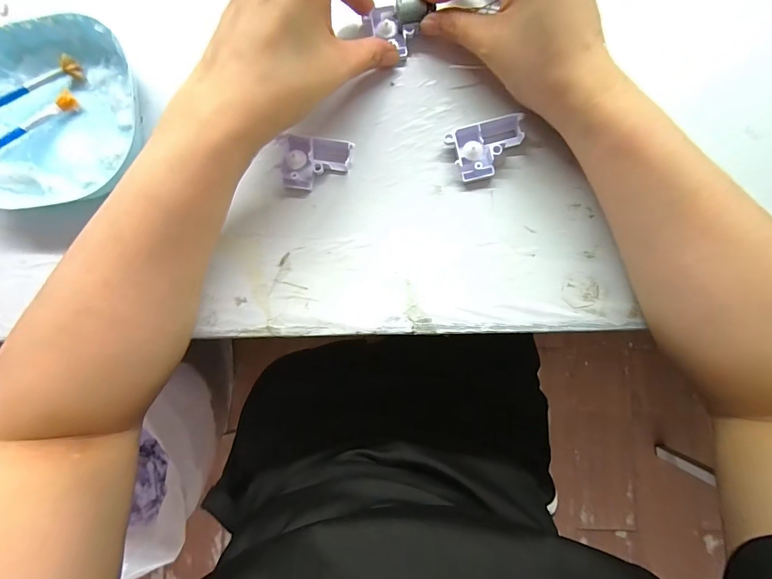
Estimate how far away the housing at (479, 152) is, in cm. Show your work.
Endpoints: (444, 140), (521, 119)
Actual size ≈ 5.5 cm
Size in pixels = √((521 - 444)² + (140 - 119)²) = 80 px
Focal length ≈ 360 px
Distance = focal length × actual size / size in pixels = 360 × 5.5 / 80 = 24.8 cm
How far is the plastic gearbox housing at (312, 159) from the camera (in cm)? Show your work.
Endpoints: (281, 163), (350, 163)
Actual size ≈ 4.8 cm
Size in pixels = 350 - 281 = 69 px
Distance = focal length × actual size / size in pixels = 360 × 4.8 / 69 = 25.0 cm
